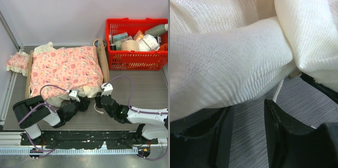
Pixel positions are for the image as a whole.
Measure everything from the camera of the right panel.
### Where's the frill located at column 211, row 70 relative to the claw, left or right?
Left, as far as I can tell.

